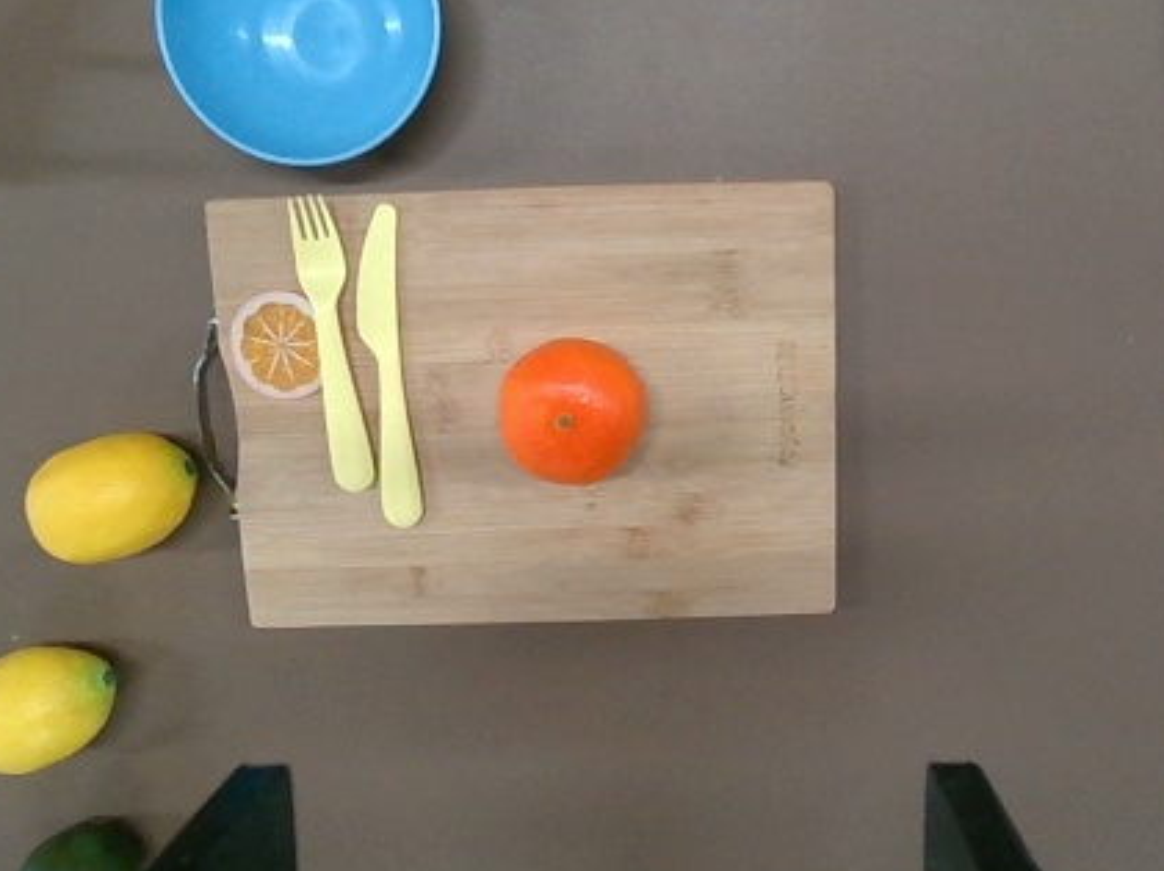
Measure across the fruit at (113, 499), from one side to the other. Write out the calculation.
Actual span ≈ 6.3 cm
Opposite edges: (94, 439), (132, 555)
Span in the image = √((132 − 94)² + (555 − 439)²) = 122 px
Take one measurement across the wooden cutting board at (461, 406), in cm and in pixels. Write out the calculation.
Actual span ≈ 32.1 cm
Opposite edges: (237, 412), (834, 398)
Span in the image = √((834 − 237)² + (412 − 398)²) = 597 px
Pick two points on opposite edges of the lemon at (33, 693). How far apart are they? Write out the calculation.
Actual span ≈ 6.3 cm
Opposite edges: (33, 648), (33, 770)
Span in the image = 770 − 648 = 122 px
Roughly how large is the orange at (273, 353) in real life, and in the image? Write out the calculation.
Actual span ≈ 5.5 cm
Opposite edges: (273, 294), (273, 396)
Span in the image = 396 − 294 = 102 px
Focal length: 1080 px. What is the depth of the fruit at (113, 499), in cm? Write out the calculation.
Depth = focal length × actual span ÷ span in the image = 1080 × 6.3 ÷ 122 = 55.8 cm
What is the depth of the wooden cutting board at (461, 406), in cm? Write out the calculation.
Depth = focal length × actual span ÷ span in the image = 1080 × 32.1 ÷ 597 = 58.1 cm
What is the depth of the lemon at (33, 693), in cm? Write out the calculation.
Depth = focal length × actual span ÷ span in the image = 1080 × 6.3 ÷ 122 = 55.8 cm
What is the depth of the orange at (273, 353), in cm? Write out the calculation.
Depth = focal length × actual span ÷ span in the image = 1080 × 5.5 ÷ 102 = 58.2 cm
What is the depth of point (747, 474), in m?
0.58
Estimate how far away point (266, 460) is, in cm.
58.1
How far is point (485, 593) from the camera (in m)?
0.59
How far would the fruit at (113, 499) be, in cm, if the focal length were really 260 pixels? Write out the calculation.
Depth = focal length × actual span ÷ span in the image = 260 × 6.3 ÷ 122 = 13.4 cm
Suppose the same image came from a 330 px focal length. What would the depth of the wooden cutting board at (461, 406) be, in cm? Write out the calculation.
Depth = focal length × actual span ÷ span in the image = 330 × 32.1 ÷ 597 = 17.7 cm
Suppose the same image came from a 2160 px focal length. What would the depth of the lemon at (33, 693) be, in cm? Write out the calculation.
Depth = focal length × actual span ÷ span in the image = 2160 × 6.3 ÷ 122 = 111.5 cm
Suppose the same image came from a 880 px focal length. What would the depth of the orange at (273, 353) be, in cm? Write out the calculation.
Depth = focal length × actual span ÷ span in the image = 880 × 5.5 ÷ 102 = 47.5 cm
